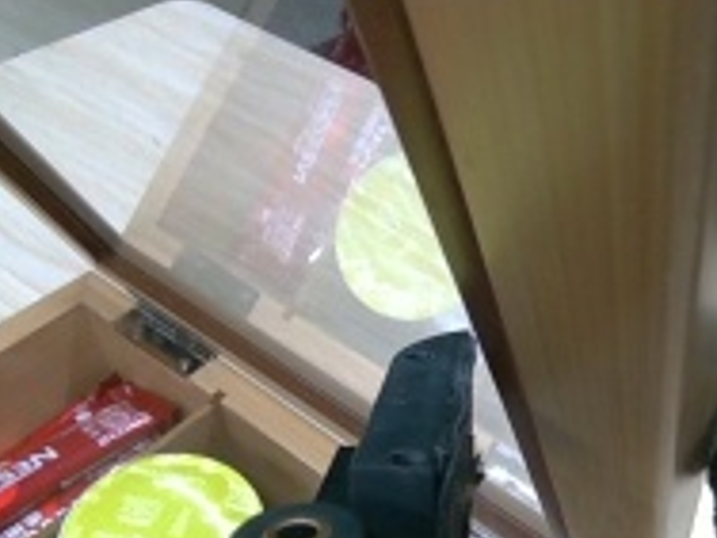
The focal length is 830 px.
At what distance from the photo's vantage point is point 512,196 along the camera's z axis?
0.212 feet

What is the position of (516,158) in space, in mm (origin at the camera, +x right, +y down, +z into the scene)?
(12, -8, 61)

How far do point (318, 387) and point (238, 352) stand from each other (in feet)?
0.121

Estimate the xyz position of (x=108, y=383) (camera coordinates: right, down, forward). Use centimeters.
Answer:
(-8.8, 4.2, 31.9)

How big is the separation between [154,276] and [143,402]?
0.044 meters

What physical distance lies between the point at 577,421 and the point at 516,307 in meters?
0.021

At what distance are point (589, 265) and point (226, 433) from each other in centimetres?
22.3

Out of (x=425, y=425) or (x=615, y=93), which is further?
(x=425, y=425)

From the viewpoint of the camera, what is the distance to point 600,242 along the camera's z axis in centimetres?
6.2

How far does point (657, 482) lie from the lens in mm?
89

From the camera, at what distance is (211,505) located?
0.242m

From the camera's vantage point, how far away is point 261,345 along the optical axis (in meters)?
0.271

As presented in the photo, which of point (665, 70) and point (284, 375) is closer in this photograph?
point (665, 70)

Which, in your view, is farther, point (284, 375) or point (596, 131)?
point (284, 375)

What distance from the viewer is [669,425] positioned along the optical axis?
7.9cm

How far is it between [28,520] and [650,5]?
0.880 feet

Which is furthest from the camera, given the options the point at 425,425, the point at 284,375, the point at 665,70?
the point at 284,375

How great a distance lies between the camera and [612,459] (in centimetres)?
9.2

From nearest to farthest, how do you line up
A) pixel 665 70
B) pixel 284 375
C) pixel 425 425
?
pixel 665 70 < pixel 425 425 < pixel 284 375

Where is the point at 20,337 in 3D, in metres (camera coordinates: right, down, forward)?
(-0.108, 0.023, 0.295)

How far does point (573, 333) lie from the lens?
76 millimetres

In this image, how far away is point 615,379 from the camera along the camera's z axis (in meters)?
0.077

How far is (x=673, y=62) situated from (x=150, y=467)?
0.751ft
